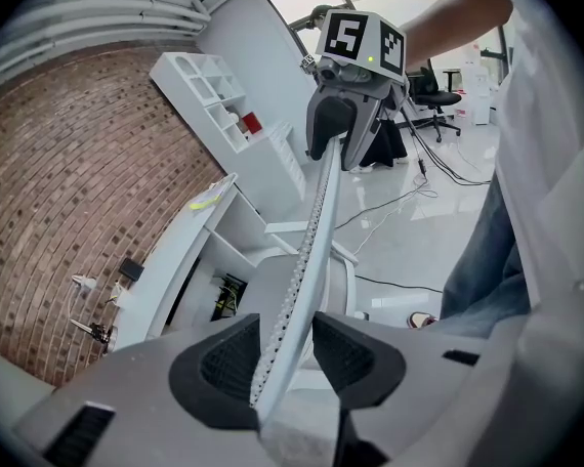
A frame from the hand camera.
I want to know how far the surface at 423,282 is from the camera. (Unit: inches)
Around 28.0 inches.
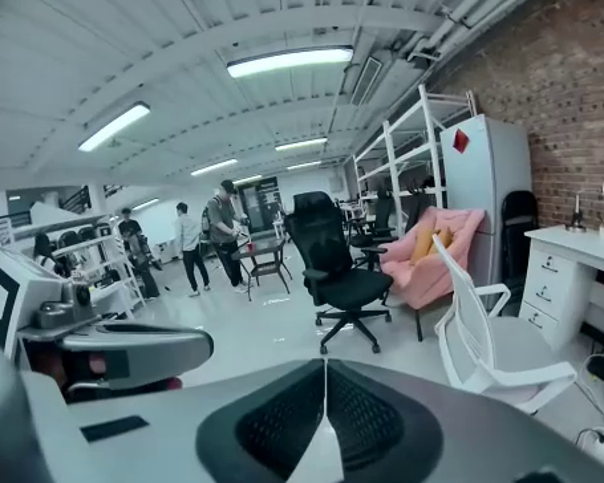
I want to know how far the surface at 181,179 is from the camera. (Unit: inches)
Around 199.2 inches.
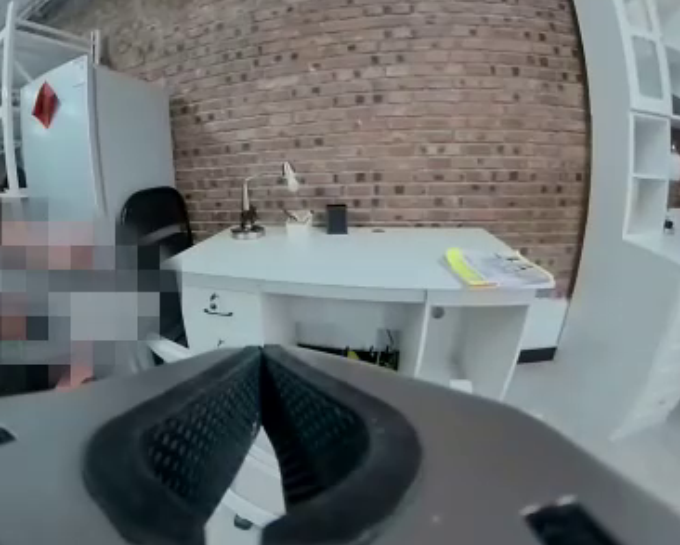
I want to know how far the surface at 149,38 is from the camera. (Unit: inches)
Around 38.1 inches.
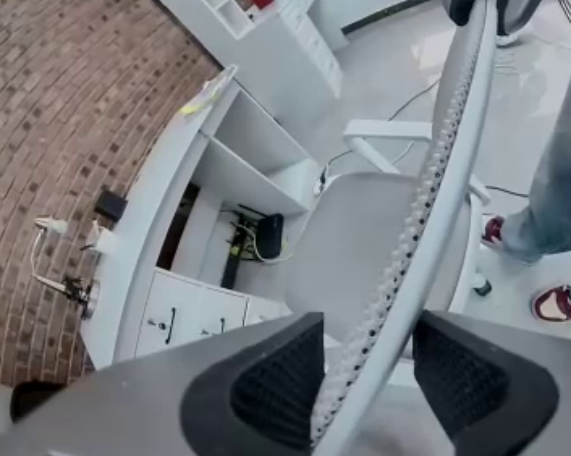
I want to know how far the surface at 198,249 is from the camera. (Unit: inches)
Around 52.4 inches.
